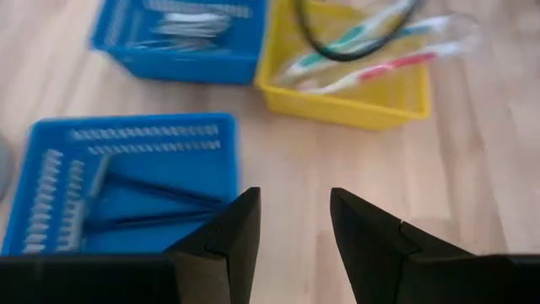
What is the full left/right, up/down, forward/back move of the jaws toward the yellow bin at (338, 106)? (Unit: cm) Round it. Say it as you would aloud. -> five centimetres to the right, one centimetre up, fifteen centimetres forward
